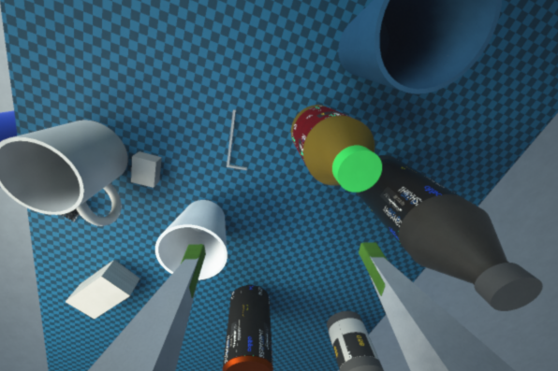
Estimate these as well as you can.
Operator: How far back from the lens is the cup located at (182, 237)?
Robot: Looks like 0.315 m.
Operator: left or right to line up w/ the cup located at (421, 33)?
Robot: Right for the cup located at (421, 33).
Operator: Along the line the hand is pointing, how far ahead of the fingertips does the bottle located at (336, 148) lie?
Robot: About 0.072 m along the axis.
Operator: Compute the x-y correction (gripper frame, no approach) needed to point the gripper at the can located at (248, 337).
Robot: Move the gripper 0.031 m left and 0.227 m down.
